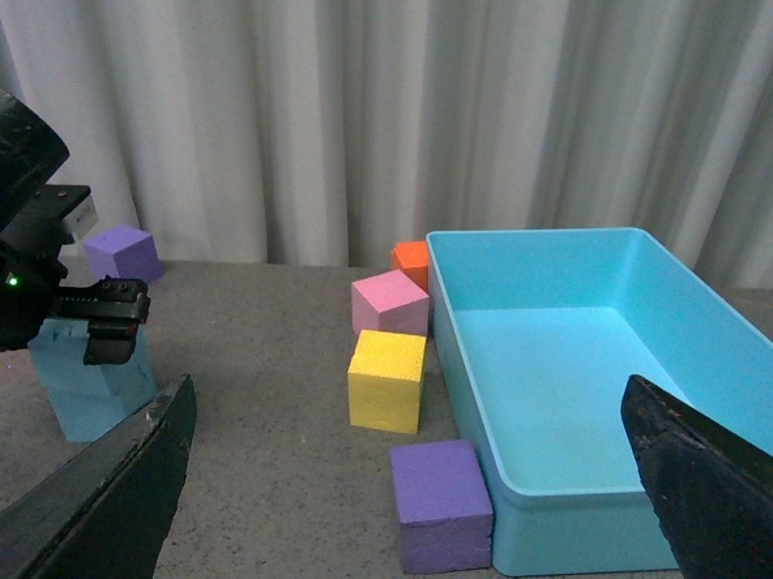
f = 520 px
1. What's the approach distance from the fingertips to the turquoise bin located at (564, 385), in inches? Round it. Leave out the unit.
12
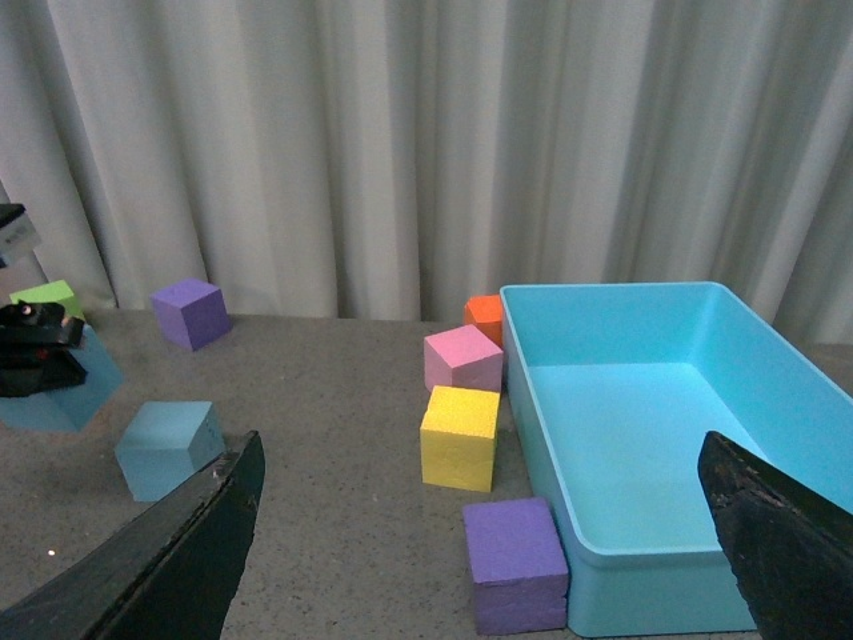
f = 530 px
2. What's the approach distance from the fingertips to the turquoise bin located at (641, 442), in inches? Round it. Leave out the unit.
12
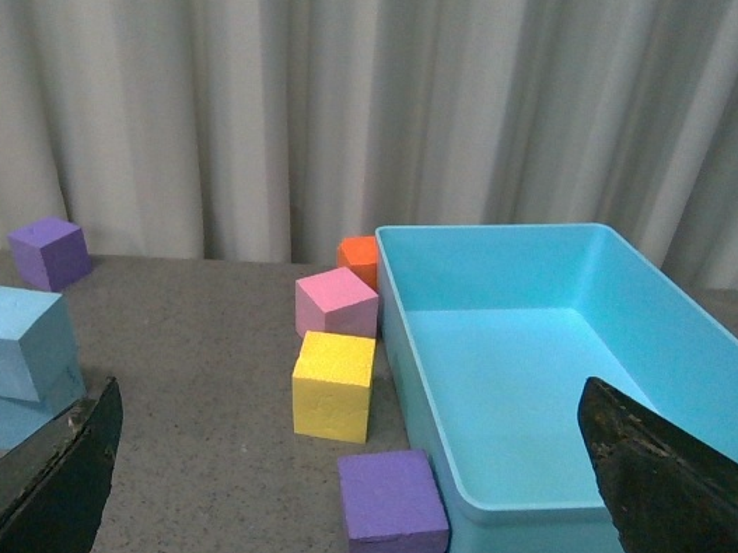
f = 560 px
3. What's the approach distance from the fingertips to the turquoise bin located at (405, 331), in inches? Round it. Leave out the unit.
10
